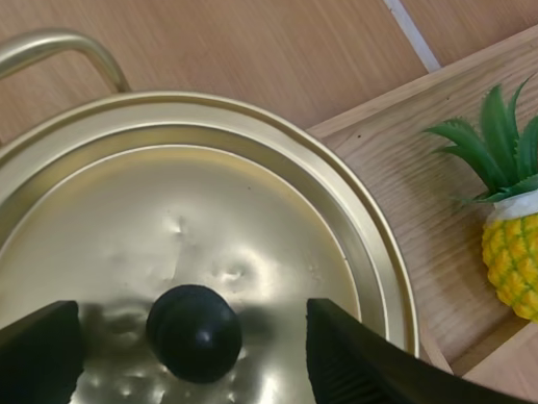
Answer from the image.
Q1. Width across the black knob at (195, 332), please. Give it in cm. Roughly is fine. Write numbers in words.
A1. Three centimetres.

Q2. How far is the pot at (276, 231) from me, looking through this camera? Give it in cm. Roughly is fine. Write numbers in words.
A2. Fifteen centimetres.

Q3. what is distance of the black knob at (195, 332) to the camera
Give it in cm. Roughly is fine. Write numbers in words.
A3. Eleven centimetres.

